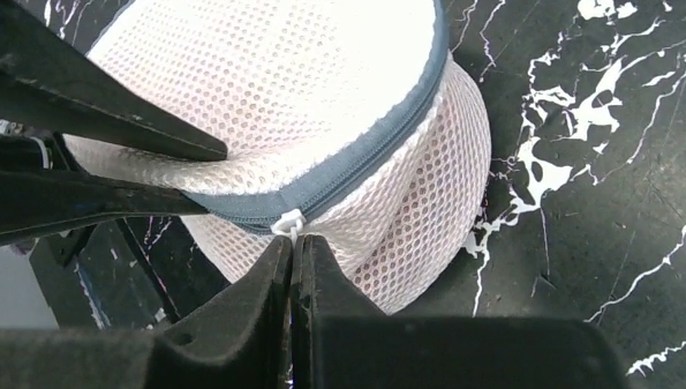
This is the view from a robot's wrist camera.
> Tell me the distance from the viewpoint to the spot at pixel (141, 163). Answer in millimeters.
154 millimeters
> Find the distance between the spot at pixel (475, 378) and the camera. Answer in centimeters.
3.3 centimeters
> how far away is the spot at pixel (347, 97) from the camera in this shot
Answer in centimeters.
17.2 centimeters
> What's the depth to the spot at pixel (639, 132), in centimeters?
22.3 centimeters
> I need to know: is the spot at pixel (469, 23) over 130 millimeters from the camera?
Yes
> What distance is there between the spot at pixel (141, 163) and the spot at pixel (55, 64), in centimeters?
4.9 centimeters
